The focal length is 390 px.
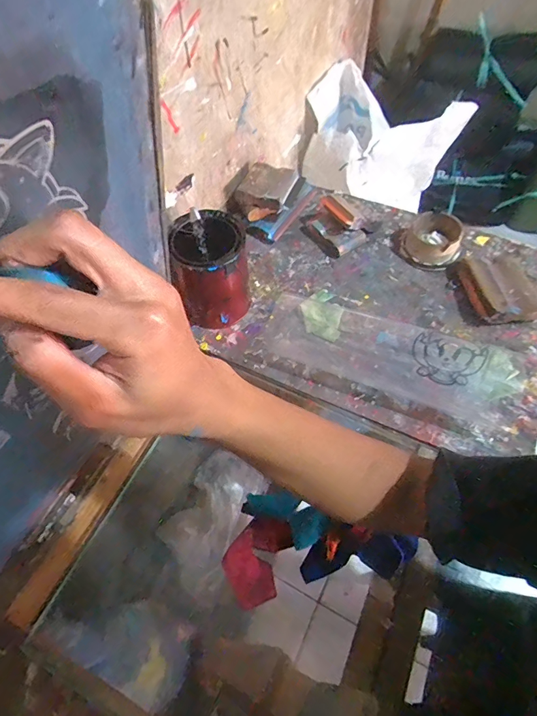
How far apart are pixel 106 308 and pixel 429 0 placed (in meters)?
1.924

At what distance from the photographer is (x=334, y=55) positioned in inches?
33.40

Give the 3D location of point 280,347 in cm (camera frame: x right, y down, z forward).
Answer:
(1.8, -1.6, 58.4)

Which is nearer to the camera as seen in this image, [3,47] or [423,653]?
[3,47]

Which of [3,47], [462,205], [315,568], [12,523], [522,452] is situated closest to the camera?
[3,47]

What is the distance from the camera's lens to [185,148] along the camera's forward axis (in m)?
0.550

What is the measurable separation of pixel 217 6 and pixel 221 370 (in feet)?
1.667

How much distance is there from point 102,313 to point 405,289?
0.562 metres

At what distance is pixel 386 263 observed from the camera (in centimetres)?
66.6

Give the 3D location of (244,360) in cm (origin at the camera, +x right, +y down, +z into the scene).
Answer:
(-3.5, 0.4, 57.8)

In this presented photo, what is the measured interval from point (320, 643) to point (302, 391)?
648 mm

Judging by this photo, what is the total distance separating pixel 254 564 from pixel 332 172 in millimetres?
796

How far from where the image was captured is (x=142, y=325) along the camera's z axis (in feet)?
0.565

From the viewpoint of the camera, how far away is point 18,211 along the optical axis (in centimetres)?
18.7

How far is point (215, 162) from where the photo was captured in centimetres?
62.1

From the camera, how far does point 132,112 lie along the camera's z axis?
222mm

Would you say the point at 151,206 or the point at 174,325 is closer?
the point at 174,325

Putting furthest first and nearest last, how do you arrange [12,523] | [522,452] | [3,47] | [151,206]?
[522,452], [12,523], [151,206], [3,47]

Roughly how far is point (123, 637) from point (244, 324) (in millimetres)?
599

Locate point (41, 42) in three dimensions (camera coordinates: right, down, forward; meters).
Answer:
(-0.090, -0.125, 0.155)

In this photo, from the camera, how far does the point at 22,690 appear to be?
1.294 ft

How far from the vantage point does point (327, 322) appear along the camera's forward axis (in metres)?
0.596

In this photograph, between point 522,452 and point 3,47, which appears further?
point 522,452
